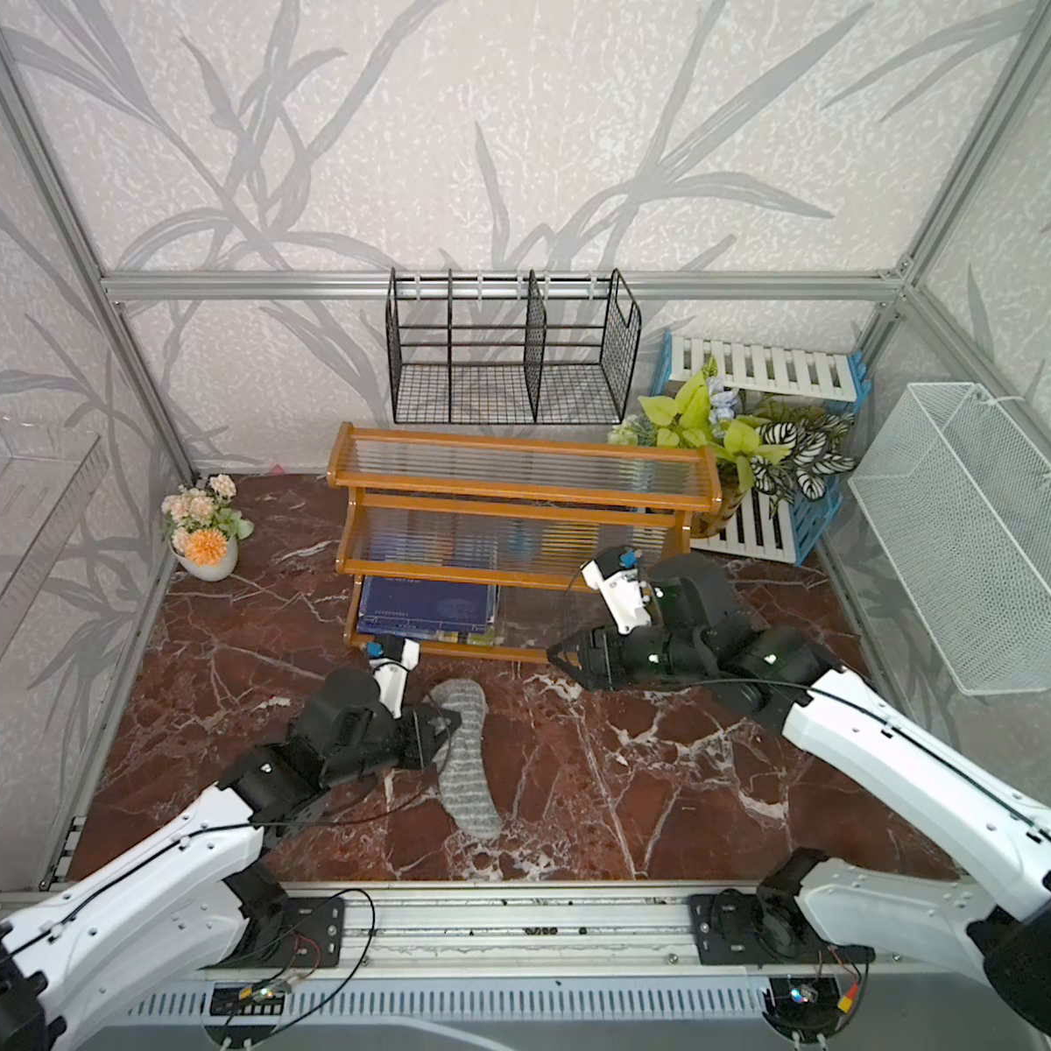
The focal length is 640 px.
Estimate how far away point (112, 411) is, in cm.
103.6
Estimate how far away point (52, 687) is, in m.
0.89
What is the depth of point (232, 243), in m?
0.93
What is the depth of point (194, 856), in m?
0.51
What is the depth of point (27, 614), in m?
0.66
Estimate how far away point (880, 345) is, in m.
1.02
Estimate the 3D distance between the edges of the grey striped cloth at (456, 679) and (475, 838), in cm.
18.2
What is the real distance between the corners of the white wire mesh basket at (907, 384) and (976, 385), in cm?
9.7
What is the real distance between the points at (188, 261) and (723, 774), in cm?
105.6
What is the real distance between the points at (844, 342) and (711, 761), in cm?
71.3
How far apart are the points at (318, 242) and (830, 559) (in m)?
1.02
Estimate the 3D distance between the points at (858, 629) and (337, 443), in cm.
88.4
